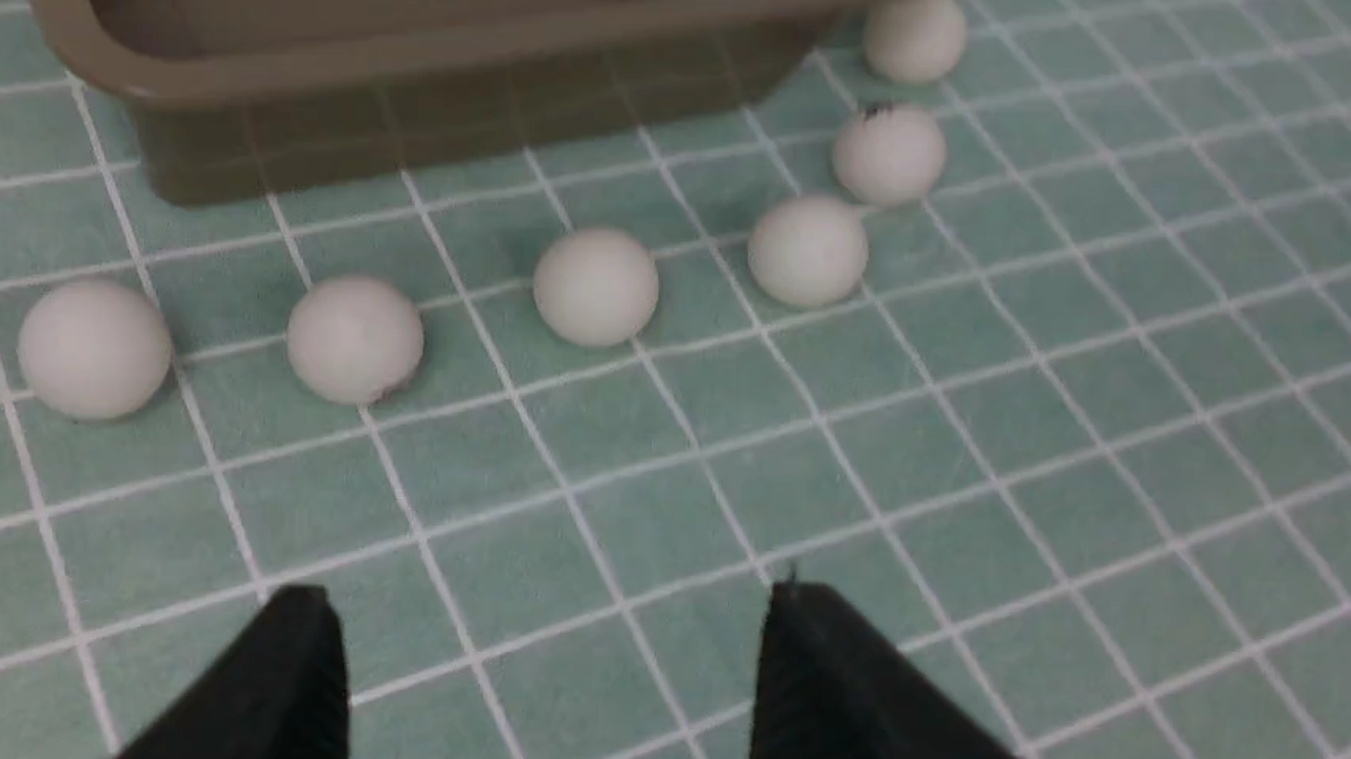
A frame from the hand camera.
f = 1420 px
(1) More than 6.3 centimeters wide: is that true of the white table tennis ball located at x=95, y=352?
Solution: no
